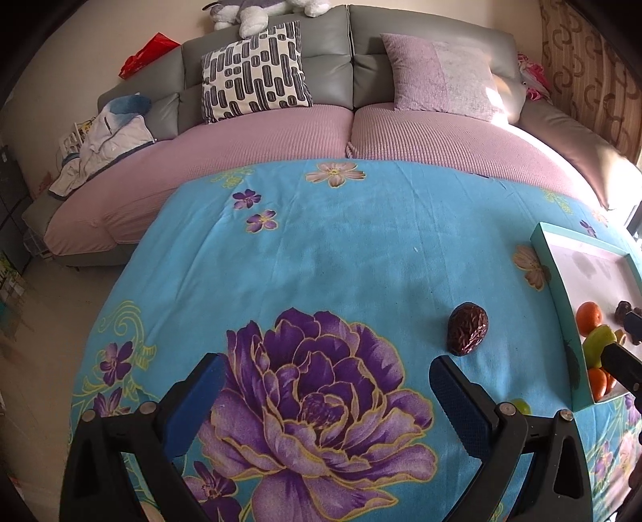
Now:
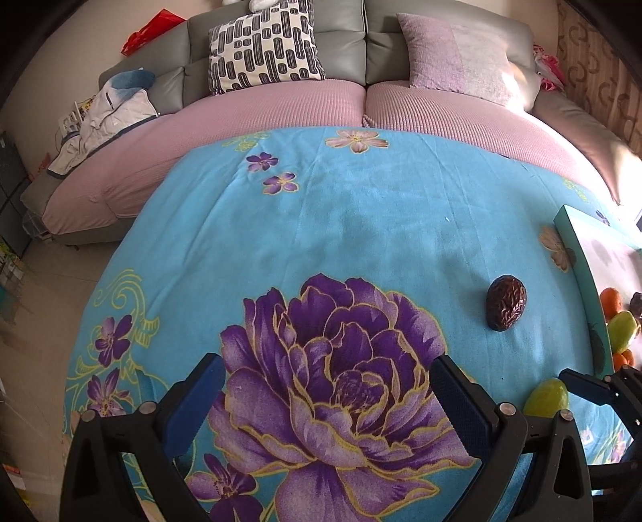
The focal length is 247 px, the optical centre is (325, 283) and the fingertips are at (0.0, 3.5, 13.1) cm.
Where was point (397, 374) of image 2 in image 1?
[356, 396]
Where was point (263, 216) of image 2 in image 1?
[245, 254]
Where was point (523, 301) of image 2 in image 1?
[483, 327]
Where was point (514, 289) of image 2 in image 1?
[472, 317]
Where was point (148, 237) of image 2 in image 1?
[144, 272]
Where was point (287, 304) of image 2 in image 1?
[263, 335]
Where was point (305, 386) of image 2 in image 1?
[277, 405]
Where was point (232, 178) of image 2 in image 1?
[219, 216]
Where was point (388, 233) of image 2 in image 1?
[356, 267]
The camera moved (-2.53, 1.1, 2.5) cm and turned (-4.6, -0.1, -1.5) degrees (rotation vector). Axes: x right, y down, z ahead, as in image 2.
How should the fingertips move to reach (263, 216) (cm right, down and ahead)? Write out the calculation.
Same point in image 1: (245, 254)
Lens distortion: small
Corrected for the turn = (245, 254) rotated by (4.6, 0.1, 1.5) degrees = (245, 232)
Parallax in x = 245 - 263 = -18 px
Pixels from centre = 245 - 325 = -80 px
Depth = (focal length * move right - pixels from centre * move ahead) / parallax = (247 * (-2.53) - (-80) * 2.5) / (-18) = (-624.91 - (-200)) / (-18) = -424.91 / (-18) = 23.6 cm
Right of the camera ~ -6.2 cm
Down from the camera ~ -6.7 cm
Offset = (right, down, depth) - fingertips = (-6.2, -6.7, 23.6) - (0.0, 3.5, 13.1) = (-6.2, -10.2, 10.5) cm
If I closed now, would that point be between the fingertips? no
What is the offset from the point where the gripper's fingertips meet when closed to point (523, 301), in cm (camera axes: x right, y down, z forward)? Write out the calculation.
Same point in image 1: (483, 327)
Lens distortion: too large to triangulate
Estimated depth ~ 14.3 cm
Right of the camera ~ 15.2 cm
Down from the camera ~ 1.4 cm
Offset = (right, down, depth) - fingertips = (15.2, 1.4, 14.3) - (0.0, 3.5, 13.1) = (15.2, -2.1, 1.2) cm
If I closed now, would that point be between the fingertips? no
